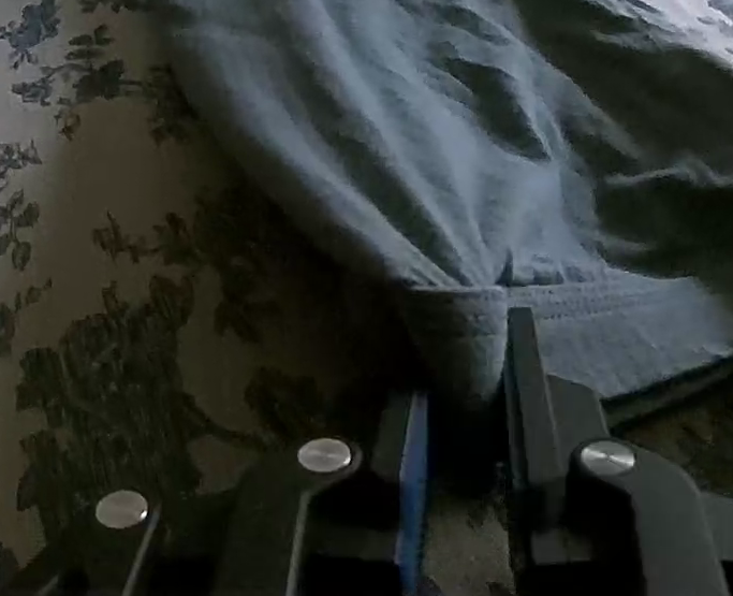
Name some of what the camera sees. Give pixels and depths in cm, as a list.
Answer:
- grey-blue pants (487,83): 18.2 cm

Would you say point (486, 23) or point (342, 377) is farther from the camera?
point (486, 23)

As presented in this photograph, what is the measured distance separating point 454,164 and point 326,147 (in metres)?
0.032

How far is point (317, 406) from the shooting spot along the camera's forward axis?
15.9 cm

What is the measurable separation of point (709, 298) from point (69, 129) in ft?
0.654

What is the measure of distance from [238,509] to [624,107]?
0.164 meters

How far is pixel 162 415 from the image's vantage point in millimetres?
154

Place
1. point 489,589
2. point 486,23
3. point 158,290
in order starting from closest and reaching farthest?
point 489,589 < point 158,290 < point 486,23

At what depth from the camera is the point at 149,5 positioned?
24.9 centimetres

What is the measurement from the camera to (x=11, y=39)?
0.229m

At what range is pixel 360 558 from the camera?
0.072 m

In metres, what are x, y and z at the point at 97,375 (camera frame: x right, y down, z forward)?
(-0.067, 0.021, 0.157)

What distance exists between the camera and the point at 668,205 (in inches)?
6.32

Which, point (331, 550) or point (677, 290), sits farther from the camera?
point (677, 290)

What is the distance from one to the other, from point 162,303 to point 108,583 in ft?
0.371

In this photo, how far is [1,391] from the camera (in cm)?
15.0

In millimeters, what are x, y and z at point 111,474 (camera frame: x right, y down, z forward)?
(-59, 42, 143)

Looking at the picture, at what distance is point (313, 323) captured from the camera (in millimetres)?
172
